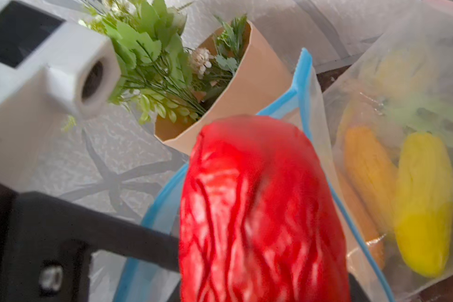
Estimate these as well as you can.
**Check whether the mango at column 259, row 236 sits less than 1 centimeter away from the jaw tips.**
No.

